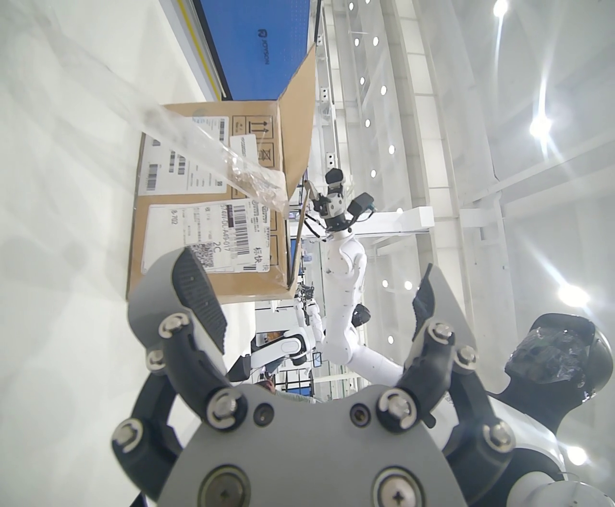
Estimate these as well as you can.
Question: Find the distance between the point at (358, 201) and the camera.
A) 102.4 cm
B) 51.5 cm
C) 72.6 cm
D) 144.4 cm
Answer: B)

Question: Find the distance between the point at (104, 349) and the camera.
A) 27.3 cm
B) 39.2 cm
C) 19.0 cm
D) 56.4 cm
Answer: C)

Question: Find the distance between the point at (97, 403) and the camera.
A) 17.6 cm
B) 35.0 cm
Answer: A)

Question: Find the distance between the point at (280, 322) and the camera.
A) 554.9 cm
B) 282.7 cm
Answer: B)

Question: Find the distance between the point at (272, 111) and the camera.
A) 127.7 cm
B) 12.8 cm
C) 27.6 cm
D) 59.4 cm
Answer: C)

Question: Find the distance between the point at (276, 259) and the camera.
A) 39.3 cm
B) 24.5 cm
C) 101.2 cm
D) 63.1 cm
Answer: B)

